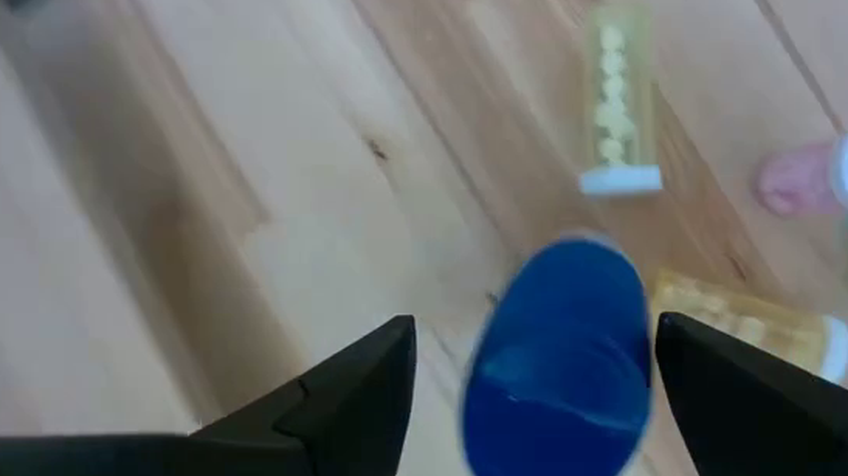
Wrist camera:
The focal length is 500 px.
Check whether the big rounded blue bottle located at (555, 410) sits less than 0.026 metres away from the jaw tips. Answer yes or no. yes
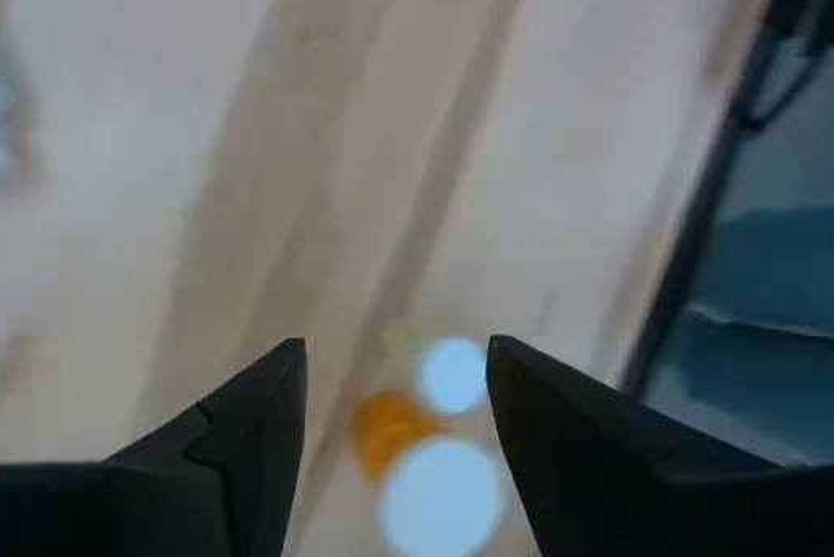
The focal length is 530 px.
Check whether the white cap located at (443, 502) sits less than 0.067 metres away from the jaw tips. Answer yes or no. no
